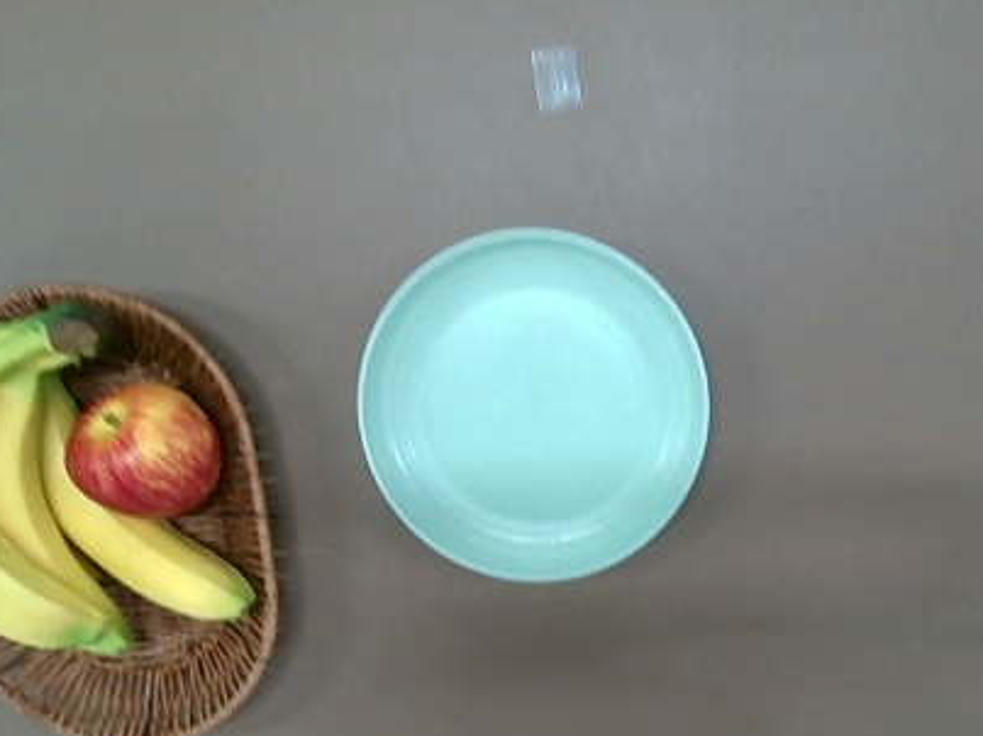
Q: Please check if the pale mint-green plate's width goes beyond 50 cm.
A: No
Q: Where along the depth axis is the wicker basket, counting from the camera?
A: 58.9 cm
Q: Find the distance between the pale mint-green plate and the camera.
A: 55.0 cm
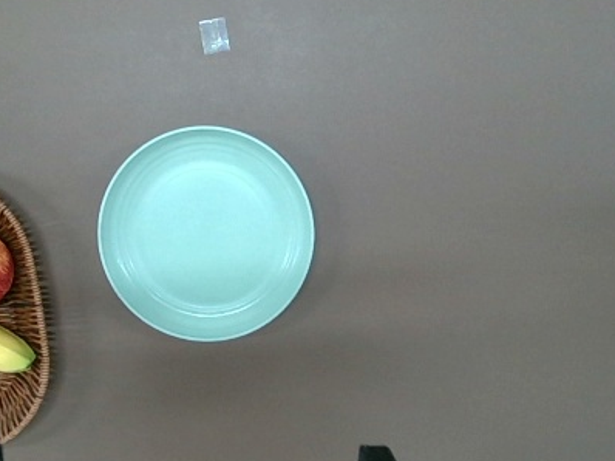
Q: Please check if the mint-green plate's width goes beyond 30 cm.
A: No
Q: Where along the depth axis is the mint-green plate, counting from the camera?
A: 56.5 cm
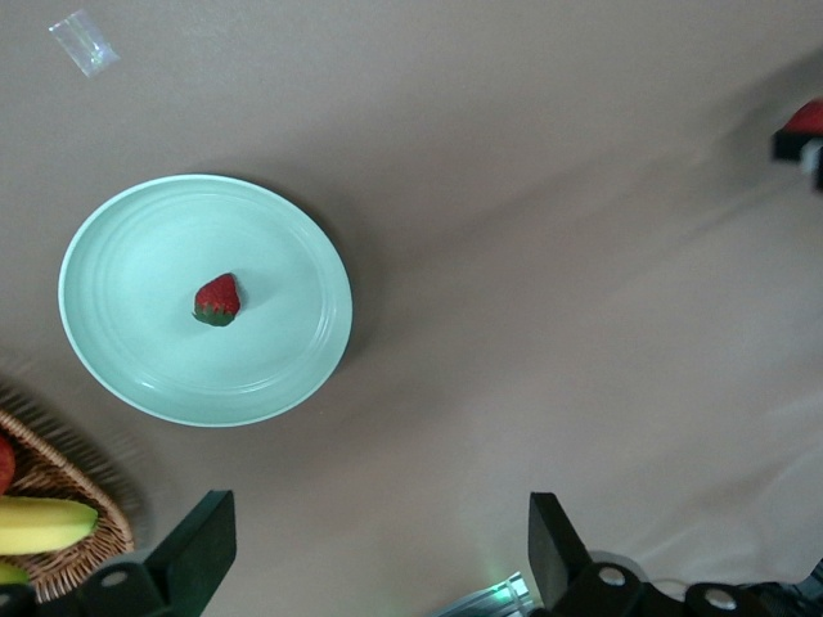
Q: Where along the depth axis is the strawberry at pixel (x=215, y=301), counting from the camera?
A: 35.1 cm
